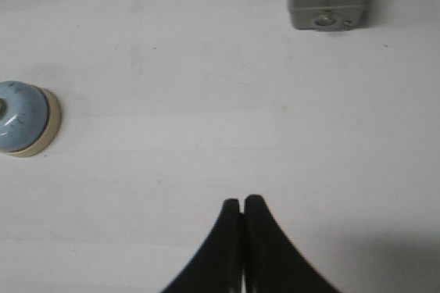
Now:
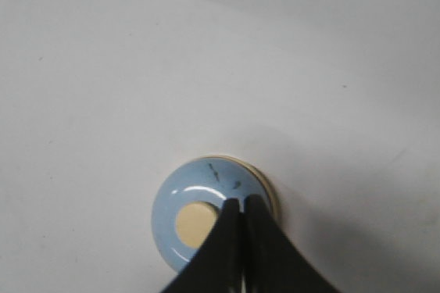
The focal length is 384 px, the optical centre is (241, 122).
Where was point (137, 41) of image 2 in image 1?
out of view
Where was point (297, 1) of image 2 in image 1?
out of view
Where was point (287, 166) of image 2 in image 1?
[62, 82]
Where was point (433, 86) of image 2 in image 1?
[130, 9]
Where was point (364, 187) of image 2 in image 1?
[108, 75]
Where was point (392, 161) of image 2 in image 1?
[119, 55]
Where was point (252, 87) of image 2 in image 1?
[32, 49]
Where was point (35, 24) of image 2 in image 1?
out of view
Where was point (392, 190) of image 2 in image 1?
[123, 70]
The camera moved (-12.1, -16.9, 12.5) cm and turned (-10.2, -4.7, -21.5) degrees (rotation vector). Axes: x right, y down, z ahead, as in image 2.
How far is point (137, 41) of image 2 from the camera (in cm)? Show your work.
In image 1: out of view, so can't triangulate
Estimated depth ~ 23.6 cm
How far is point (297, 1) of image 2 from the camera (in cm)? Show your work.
In image 1: out of view, so can't triangulate
Estimated depth ~ 22.6 cm
